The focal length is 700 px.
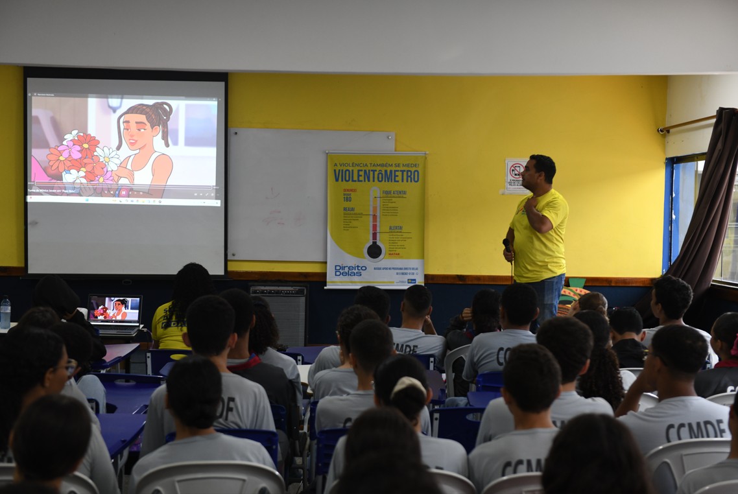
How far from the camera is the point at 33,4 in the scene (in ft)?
16.7

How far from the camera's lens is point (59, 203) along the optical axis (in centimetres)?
621

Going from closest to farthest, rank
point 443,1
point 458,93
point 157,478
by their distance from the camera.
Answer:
1. point 157,478
2. point 443,1
3. point 458,93

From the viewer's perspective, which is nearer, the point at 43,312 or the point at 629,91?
the point at 43,312

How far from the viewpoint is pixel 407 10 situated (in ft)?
16.8

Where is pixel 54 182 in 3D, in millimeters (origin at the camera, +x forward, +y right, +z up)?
(6203, -2791, 573)

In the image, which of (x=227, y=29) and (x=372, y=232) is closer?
(x=227, y=29)

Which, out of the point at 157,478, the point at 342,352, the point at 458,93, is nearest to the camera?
the point at 157,478

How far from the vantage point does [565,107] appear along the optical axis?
6.50 meters

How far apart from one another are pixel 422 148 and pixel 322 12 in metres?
1.80

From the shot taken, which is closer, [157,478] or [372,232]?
[157,478]

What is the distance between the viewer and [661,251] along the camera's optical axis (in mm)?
6613

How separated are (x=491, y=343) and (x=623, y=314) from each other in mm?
855

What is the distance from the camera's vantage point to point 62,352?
2.13 meters

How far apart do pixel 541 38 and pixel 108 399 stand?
3.84 meters

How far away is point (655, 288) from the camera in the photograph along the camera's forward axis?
3861mm

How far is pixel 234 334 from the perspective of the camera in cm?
270

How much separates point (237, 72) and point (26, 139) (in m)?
1.99

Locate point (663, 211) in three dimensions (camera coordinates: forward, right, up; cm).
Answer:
(661, 278, 33)

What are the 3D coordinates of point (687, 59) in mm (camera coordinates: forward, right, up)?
(5113, 2329, 1375)

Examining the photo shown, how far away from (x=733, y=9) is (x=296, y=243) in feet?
13.1

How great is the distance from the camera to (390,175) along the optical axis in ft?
21.1

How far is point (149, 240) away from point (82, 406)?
495 cm
